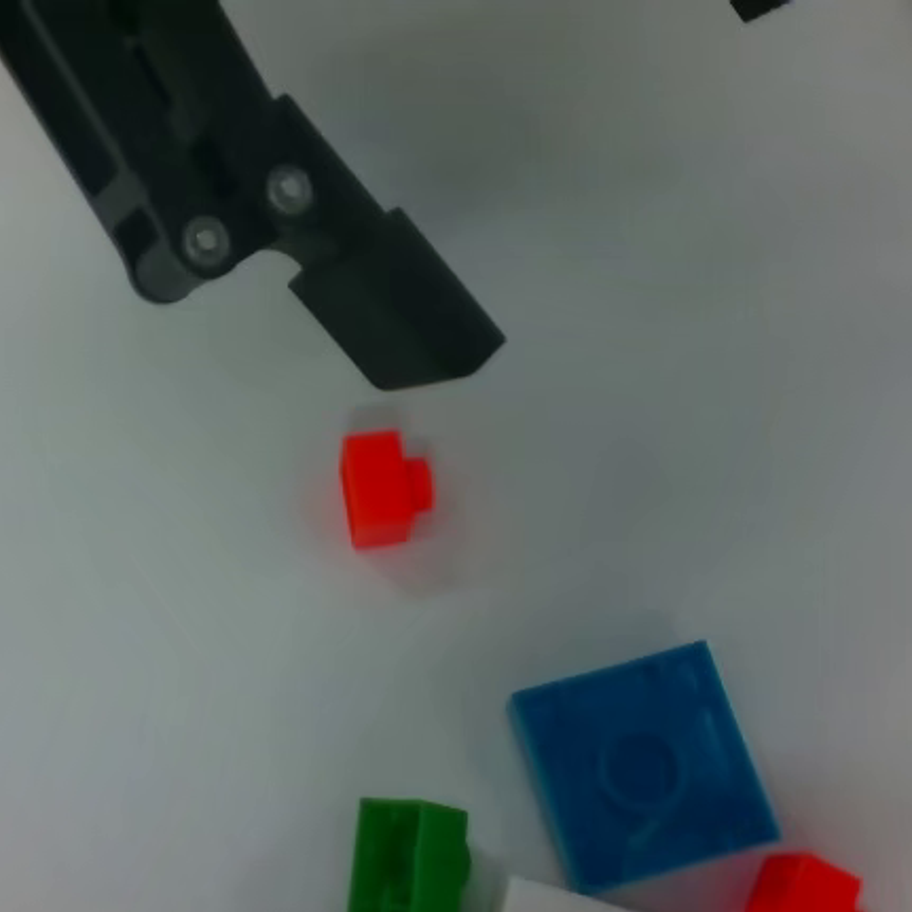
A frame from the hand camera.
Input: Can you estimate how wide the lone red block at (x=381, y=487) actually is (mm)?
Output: 15 mm
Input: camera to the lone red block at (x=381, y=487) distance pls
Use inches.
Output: 8.1 in
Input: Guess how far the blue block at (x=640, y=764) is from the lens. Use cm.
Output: 19.8 cm
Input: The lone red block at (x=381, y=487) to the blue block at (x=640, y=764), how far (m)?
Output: 0.058 m
